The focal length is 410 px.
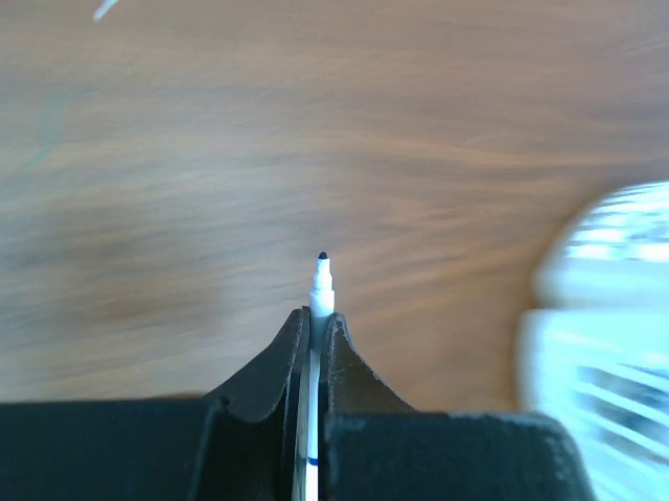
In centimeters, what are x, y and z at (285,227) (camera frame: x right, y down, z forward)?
(-3.5, -1.7, 25.7)

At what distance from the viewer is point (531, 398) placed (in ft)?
1.172

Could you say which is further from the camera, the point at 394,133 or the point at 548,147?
the point at 548,147

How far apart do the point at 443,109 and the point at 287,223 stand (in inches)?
6.45

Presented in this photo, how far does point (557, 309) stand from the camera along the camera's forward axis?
34.2 centimetres

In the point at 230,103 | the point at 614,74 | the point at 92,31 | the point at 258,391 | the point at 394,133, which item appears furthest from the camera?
the point at 614,74

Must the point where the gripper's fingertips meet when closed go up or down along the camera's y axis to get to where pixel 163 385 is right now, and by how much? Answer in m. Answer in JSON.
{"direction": "down", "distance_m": 0.048}

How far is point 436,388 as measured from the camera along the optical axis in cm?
33.3

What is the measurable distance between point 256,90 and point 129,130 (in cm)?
7.6

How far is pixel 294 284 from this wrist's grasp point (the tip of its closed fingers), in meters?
0.116

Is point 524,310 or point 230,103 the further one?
point 524,310

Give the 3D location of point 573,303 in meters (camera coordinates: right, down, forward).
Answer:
(0.191, 0.041, 0.333)

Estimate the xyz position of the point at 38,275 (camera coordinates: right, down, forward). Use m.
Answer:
(-0.144, 0.010, 0.192)

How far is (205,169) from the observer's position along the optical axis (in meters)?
0.230

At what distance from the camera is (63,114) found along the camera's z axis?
0.194m

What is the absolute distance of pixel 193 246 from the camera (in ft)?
0.751

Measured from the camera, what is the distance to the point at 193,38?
0.223 metres

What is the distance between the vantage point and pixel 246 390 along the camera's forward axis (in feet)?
0.258

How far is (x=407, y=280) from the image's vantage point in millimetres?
311

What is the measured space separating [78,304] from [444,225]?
254mm

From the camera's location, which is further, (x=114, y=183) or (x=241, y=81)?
(x=241, y=81)

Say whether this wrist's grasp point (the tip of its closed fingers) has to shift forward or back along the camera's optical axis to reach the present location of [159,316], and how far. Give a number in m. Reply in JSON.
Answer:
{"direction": "forward", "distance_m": 0.073}

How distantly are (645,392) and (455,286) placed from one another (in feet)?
0.476

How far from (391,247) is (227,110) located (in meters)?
0.146

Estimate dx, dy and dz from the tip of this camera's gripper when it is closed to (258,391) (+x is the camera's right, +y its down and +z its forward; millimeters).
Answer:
(-7, 1, -73)

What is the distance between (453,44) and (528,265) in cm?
21.1

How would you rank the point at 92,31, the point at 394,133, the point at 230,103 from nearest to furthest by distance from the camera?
the point at 92,31 → the point at 230,103 → the point at 394,133
